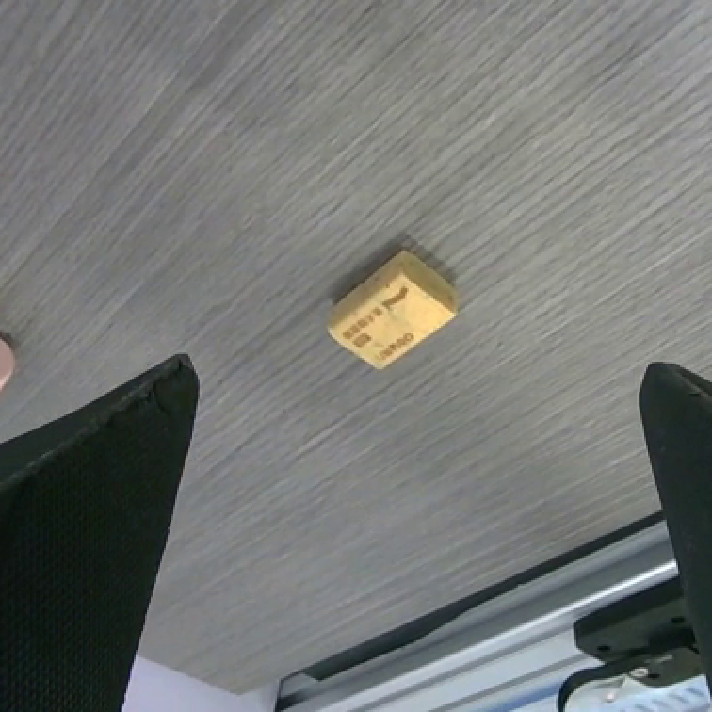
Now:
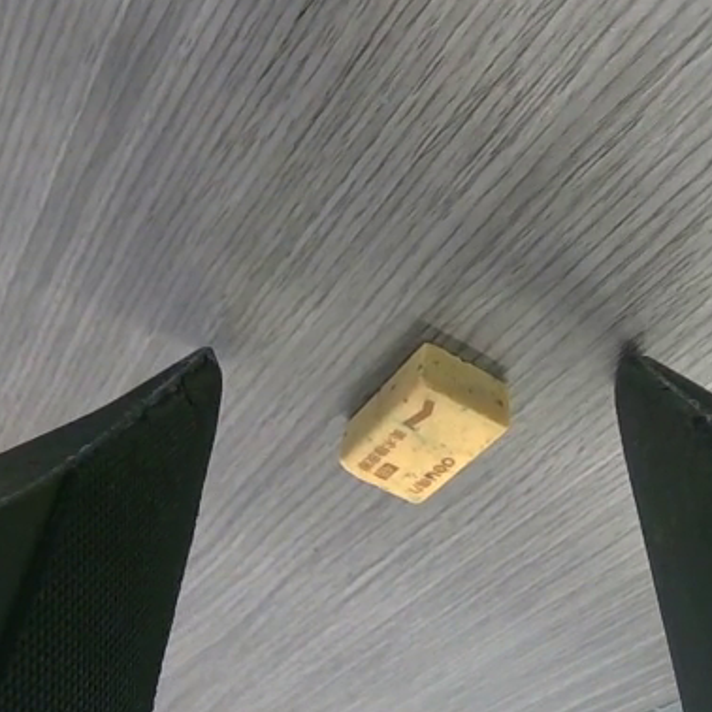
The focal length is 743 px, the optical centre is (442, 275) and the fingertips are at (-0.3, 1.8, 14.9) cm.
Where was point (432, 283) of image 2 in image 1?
[417, 206]
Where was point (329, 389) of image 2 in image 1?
[326, 277]
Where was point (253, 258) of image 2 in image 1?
[293, 172]
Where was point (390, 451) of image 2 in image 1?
[368, 324]
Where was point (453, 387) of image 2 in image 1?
[421, 281]
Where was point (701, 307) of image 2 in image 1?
[596, 246]
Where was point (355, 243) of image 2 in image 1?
[369, 170]
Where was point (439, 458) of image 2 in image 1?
[403, 333]
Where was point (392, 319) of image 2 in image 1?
[384, 228]
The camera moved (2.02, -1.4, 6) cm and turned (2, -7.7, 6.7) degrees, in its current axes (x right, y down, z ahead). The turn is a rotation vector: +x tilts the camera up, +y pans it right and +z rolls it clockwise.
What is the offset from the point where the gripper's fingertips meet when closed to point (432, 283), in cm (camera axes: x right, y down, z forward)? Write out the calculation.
In image 1: (417, 206)
Lens distortion: small
Without the rotation = (417, 206) rotated by (-2, 7.7, -6.7) degrees = (510, 229)
Disparity in x = 510 − 432 = 78 px
Pixels from centre = 510 − 442 = 68 px
Depth = (focal length × move right − pixels from centre × move ahead) / disparity = (743 × 2.02 − 68 × 6) / 78 = (1500.86 − 408) / 78 = 1092.86 / 78 = 14.0 cm
Right of the camera = (x − centre x) × depth / focal length = (432 − 442) × 14.0 / 743 = -0.2 cm
Down from the camera = (y − centre y) × depth / focal length = (283 − 275) × 14.0 / 743 = 0.2 cm
Offset = (right, down, depth) − fingertips = (-0.2, 0.2, 14.0) − (-0.3, 1.8, 14.9) = (0.1, -1.6, -0.9) cm
Between the fingers? maybe
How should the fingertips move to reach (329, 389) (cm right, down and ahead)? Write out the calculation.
In image 1: (326, 277)
Lens distortion: small
Without the rotation = (326, 277) rotated by (-2, 7.7, -6.7) degrees = (429, 310)
Disparity in x = 429 − 329 = 100 px
Pixels from centre = 429 − 442 = -13 px
Depth = (focal length × move right − pixels from centre × move ahead) / disparity = (743 × 2.02 − (-13) × 6) / 100 = (1500.86 − (-78)) / 100 = 1578.86 / 100 = 15.8 cm
Right of the camera = (x − centre x) × depth / focal length = (329 − 442) × 15.8 / 743 = -2.4 cm
Down from the camera = (y − centre y) × depth / focal length = (389 − 275) × 15.8 / 743 = 2.4 cm
Offset = (right, down, depth) − fingertips = (-2.4, 2.4, 15.8) − (-0.3, 1.8, 14.9) = (-2.1, 0.6, 0.9) cm
Between the fingers? maybe
